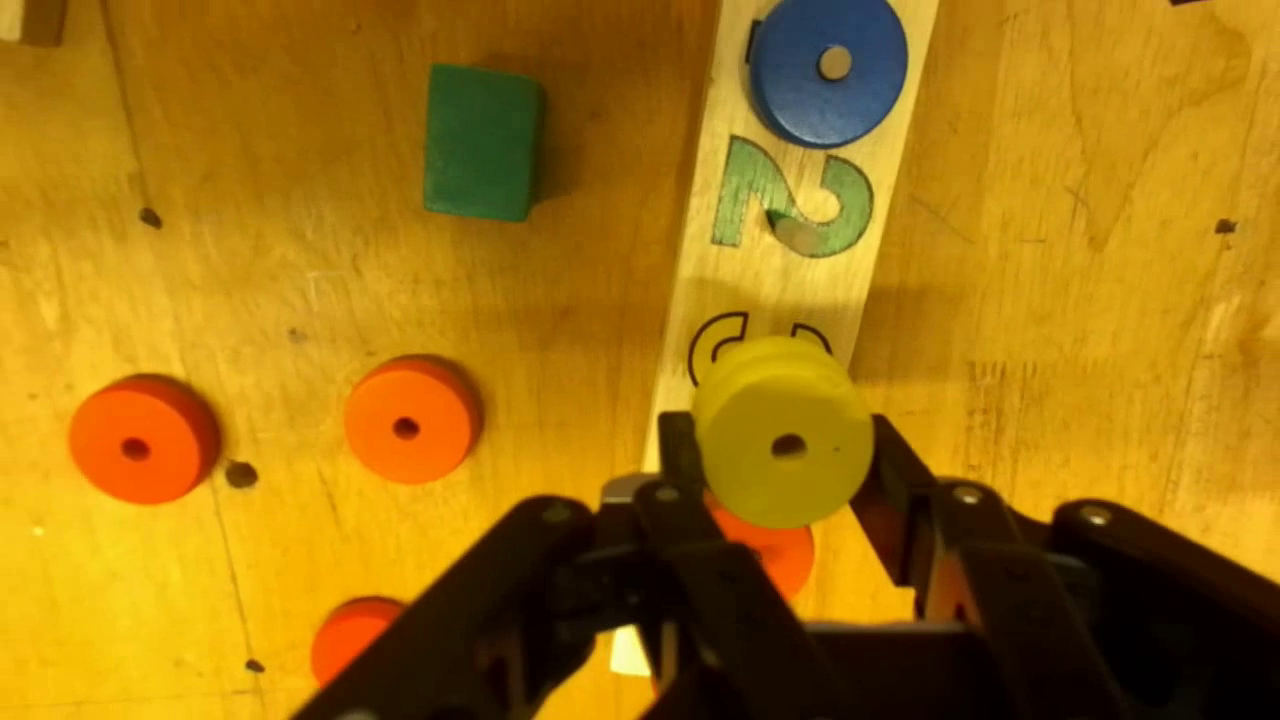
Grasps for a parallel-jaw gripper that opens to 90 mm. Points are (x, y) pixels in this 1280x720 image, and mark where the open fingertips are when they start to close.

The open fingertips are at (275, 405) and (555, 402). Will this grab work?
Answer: Yes

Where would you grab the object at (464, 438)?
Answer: [[320, 368], [505, 462]]

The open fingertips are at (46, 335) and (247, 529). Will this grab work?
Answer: Yes

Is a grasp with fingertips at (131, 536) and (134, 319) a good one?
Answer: Yes

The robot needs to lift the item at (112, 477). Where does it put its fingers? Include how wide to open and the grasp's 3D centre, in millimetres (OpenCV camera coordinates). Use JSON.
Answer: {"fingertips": [[71, 358], [228, 509]], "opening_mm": 59, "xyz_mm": [-141, 21, 212]}

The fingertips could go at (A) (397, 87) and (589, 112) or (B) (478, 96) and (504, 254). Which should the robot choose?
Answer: A

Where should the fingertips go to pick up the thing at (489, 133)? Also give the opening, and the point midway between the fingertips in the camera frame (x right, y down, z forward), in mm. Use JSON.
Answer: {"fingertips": [[399, 130], [585, 150]], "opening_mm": 46, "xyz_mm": [-38, -57, 186]}

